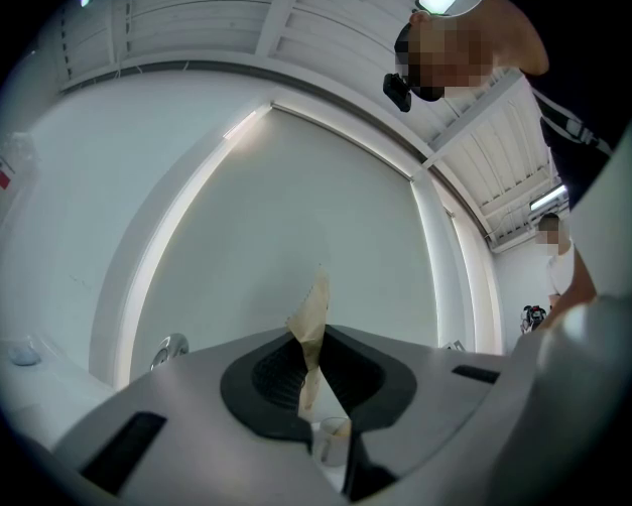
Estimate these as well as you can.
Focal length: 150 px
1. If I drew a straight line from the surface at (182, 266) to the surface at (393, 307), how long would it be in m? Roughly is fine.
roughly 0.92 m
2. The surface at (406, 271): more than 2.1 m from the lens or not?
nope
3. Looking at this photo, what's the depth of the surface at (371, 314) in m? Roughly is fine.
roughly 0.64 m
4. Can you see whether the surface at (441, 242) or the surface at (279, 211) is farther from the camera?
the surface at (441, 242)
